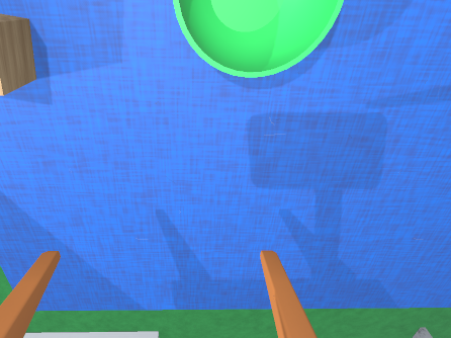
The bowl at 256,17: how do the jaws need to move on all three axes to get there? Give it in mm. Number only. Count right and down and forward as positive.
(+55, -89, +109)

What advance is still needed to bring the fingertips level with the point at 408,240? Give it in mm. Number only.
115

I need the approach-axis distance from the fingertips to the point at 14,207. Give it in mm. Number only.
111

